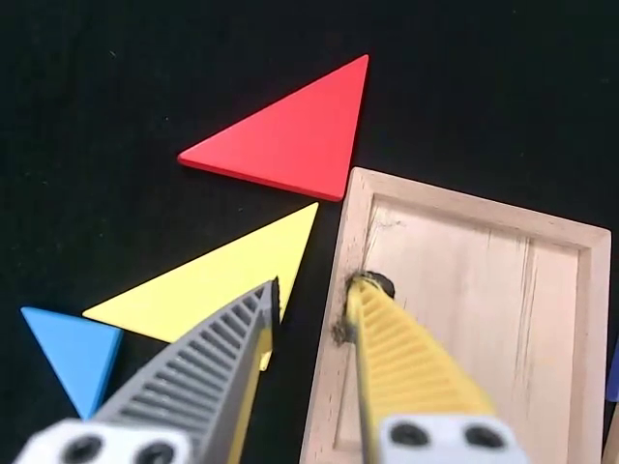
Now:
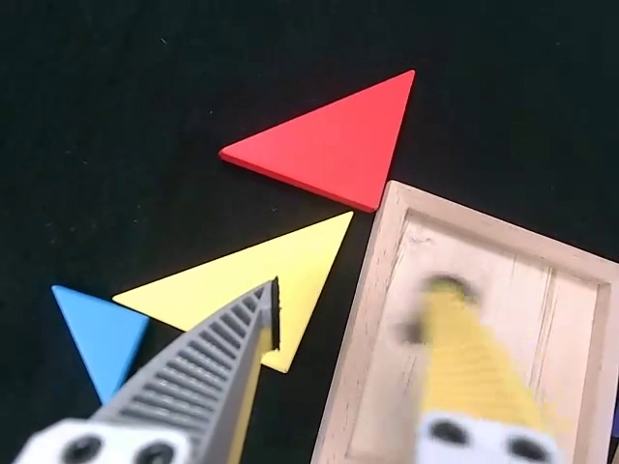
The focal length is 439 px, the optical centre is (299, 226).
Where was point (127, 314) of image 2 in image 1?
[98, 328]
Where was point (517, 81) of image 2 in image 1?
[475, 54]
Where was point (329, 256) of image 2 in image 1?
[298, 250]
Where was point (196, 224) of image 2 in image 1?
[162, 232]
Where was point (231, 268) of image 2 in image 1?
[200, 272]
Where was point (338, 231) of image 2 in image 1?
[305, 223]
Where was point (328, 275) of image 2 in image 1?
[300, 269]
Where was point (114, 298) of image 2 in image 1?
[84, 313]
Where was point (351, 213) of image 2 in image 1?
[316, 204]
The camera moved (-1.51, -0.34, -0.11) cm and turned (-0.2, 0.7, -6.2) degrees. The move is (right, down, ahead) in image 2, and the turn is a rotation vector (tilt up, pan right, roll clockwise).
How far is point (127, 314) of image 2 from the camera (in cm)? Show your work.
Match in image 1: (98, 328)
Lens distortion: small
Without the rotation = (98, 328) rotated by (0.2, -0.7, 6.2) degrees = (82, 304)
Parallax in x = 82 − 127 = -45 px
Pixels from centre = 82 − 299 = -217 px
Depth = (focal length × move right − pixels from centre × move ahead) ÷ parallax = (439 × (-1.51) − (-217) × (-0.11)) ÷ (-45) = (-662.89 − 23.87) ÷ (-45) = -686.76 ÷ (-45) = 15.3 cm
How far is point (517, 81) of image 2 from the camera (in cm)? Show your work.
Match in image 1: (475, 54)
Lens distortion: small
Without the rotation = (475, 54) rotated by (0.2, -0.7, 6.2) degrees = (487, 73)
Parallax in x = 487 − 517 = -30 px
Pixels from centre = 487 − 299 = 188 px
Depth = (focal length × move right − pixels from centre × move ahead) ÷ parallax = (439 × (-1.51) − 188 × (-0.11)) ÷ (-30) = (-662.89 − (-20.68)) ÷ (-30) = -642.21 ÷ (-30) = 21.4 cm
